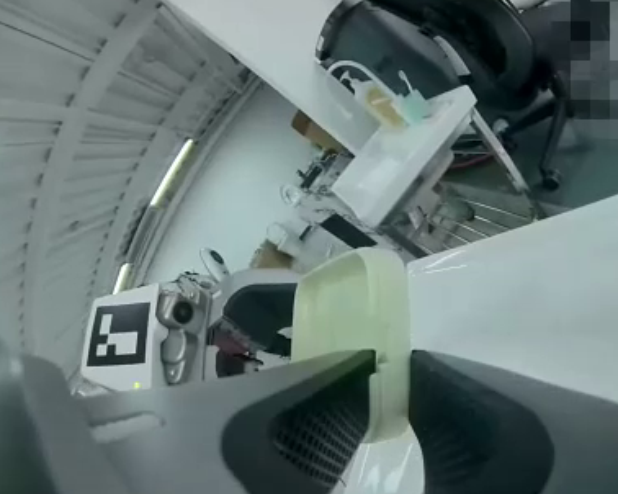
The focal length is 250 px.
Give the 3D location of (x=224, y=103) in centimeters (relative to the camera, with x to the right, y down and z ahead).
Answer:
(-163.2, -246.3, 416.2)

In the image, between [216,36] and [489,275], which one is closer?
[489,275]

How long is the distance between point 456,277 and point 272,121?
4.738 metres

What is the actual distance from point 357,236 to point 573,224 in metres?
1.713

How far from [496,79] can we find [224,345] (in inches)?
32.86

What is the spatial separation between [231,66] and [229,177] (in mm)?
1975

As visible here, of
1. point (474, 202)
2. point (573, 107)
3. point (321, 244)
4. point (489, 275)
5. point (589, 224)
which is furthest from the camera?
point (321, 244)

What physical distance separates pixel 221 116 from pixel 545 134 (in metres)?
4.780

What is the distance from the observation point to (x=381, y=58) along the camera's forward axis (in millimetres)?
892

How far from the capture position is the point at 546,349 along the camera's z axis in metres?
0.131

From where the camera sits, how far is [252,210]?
15.622 feet

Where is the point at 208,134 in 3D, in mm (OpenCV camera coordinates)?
(-1896, -1936, 4335)

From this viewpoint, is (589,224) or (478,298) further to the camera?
(478,298)

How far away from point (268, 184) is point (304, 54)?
353.7 centimetres

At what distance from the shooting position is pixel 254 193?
184.62 inches

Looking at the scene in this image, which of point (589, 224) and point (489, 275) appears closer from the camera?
point (589, 224)

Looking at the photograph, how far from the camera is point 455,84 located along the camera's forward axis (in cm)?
78.8

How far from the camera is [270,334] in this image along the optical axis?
0.819ft

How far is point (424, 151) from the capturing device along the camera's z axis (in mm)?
540

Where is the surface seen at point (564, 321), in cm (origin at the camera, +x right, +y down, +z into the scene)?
(19.7, 6.8, 12.5)

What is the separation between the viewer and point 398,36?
768 millimetres

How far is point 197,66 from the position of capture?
277.7 cm

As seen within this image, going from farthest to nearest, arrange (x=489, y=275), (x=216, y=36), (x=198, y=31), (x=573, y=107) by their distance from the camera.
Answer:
(x=198, y=31), (x=216, y=36), (x=573, y=107), (x=489, y=275)
